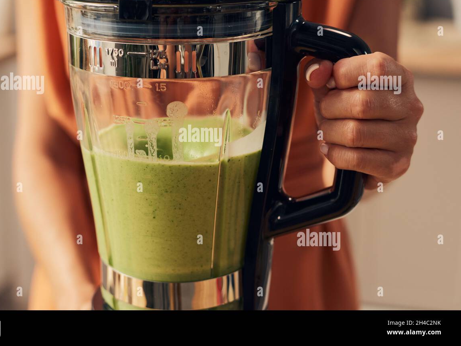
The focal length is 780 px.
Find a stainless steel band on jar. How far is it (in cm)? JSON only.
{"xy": [170, 57], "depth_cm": 52.3}
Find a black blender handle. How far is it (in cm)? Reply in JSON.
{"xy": [344, 179], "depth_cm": 56.8}
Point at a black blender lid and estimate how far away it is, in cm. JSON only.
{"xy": [176, 7], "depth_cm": 51.3}
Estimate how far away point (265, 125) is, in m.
0.58
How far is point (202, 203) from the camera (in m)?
0.57
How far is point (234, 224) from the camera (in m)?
0.59
